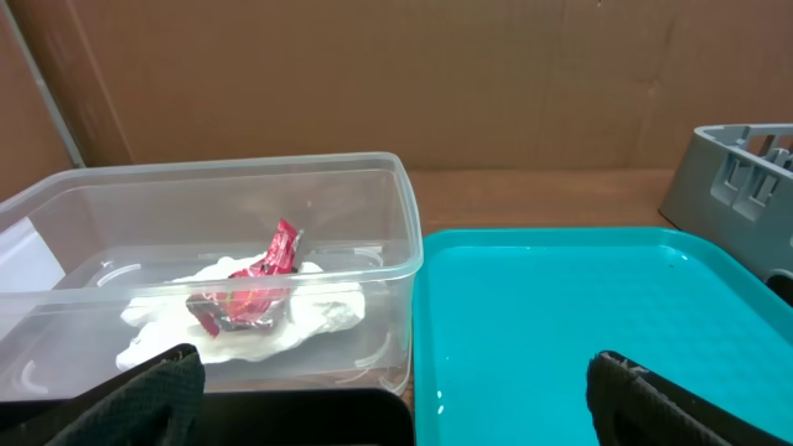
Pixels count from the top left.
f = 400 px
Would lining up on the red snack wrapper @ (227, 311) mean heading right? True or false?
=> False
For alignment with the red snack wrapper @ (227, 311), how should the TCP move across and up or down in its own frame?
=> Left 11.3 centimeters, down 9.7 centimeters
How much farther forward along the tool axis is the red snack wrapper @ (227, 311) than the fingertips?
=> 14.2 centimeters
